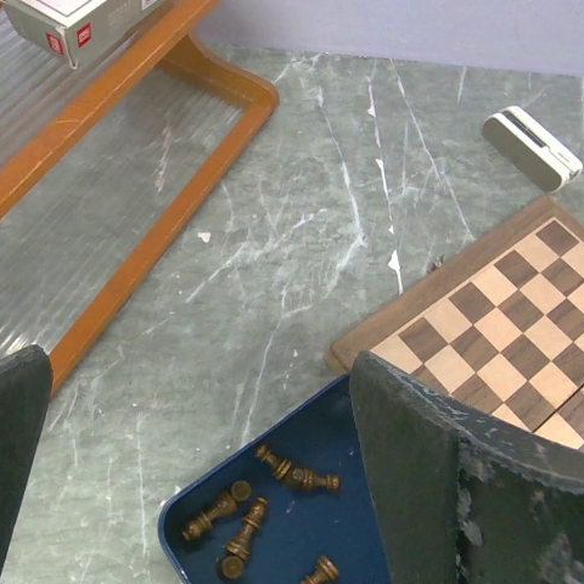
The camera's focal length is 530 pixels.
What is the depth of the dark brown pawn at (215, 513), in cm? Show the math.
True span ≈ 4.2 cm
Edge pixels: (187, 541), (232, 497)
Span in pixels = √((232 − 187)² + (541 − 497)²) = 63 px
Distance = focal length × true span ÷ span in pixels = 530 × 4.2 ÷ 63 = 35.3 cm
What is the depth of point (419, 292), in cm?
44.7
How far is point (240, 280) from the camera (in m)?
0.47
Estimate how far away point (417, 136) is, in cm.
56.6
